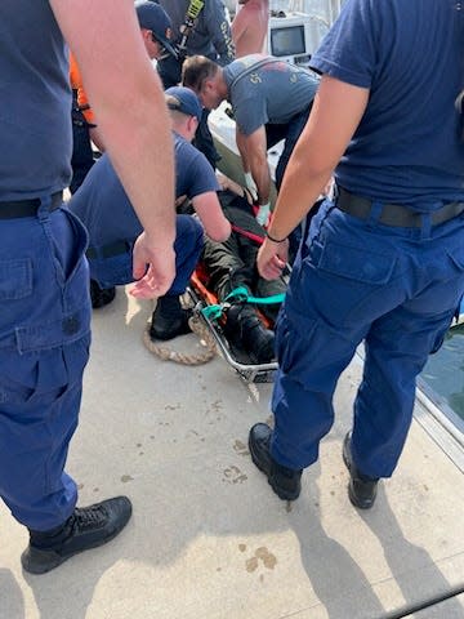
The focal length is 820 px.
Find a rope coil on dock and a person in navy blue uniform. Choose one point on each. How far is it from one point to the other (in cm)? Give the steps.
Rope coil on dock: pixel (182, 356), depth ~ 358.4 cm
Person in navy blue uniform: pixel (128, 226), depth ~ 349.8 cm
Gap across the image ~ 60.2 cm
Depth gap = 358.4 - 349.8 = 8.6 cm
Total distance = sqrt(gap across the image**2 + depth gap**2) = sqrt(60.2**2 + 8.6**2) = 60.8 cm
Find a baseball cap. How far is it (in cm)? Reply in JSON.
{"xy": [184, 101], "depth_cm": 362.9}
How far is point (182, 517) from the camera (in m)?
2.96
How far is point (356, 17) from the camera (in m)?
2.32
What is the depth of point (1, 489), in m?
2.62
